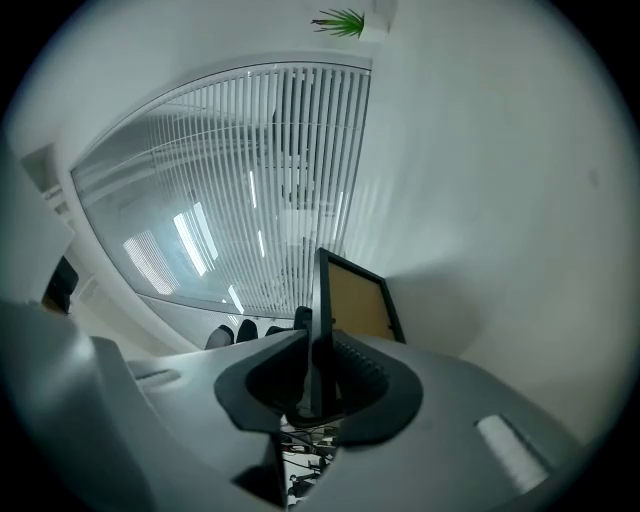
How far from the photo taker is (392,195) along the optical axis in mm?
202

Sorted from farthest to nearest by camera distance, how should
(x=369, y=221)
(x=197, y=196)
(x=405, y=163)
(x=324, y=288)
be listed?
(x=197, y=196), (x=369, y=221), (x=405, y=163), (x=324, y=288)

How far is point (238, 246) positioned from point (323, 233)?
0.333 meters

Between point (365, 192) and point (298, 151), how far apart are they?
0.710 feet

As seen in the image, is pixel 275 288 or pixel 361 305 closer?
pixel 361 305

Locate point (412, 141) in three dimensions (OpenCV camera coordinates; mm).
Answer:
(112, -137, 142)

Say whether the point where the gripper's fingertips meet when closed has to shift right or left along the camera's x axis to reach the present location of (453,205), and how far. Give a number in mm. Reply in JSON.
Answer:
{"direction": "right", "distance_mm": 115}

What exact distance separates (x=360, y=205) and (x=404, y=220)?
192 mm

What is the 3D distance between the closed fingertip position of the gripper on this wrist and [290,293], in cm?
64.7

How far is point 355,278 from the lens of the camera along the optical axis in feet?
0.531

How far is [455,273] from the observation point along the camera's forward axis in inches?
3.72

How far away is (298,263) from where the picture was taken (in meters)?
0.603

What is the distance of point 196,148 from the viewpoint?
324 millimetres

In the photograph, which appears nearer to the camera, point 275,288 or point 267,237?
point 267,237

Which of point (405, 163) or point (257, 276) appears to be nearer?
point (405, 163)

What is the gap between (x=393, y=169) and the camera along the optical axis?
0.637 ft

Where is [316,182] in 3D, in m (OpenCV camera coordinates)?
(-0.012, -0.204, 0.409)

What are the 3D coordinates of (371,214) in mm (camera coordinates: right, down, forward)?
(99, -76, 282)

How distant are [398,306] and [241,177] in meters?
0.499

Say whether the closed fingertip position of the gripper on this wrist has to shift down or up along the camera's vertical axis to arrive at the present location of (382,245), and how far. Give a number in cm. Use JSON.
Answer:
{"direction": "up", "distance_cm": 6.6}

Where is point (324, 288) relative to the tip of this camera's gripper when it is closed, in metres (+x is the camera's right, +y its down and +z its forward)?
(0.010, -0.021, 0.029)

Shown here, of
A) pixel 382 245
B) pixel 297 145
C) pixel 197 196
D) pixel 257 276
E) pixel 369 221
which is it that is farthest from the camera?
pixel 257 276

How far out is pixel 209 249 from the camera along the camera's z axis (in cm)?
54.8

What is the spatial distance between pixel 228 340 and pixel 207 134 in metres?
0.520

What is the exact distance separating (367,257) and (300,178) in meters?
0.291

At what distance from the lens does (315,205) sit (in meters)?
0.454

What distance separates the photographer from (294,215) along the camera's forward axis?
1.562ft
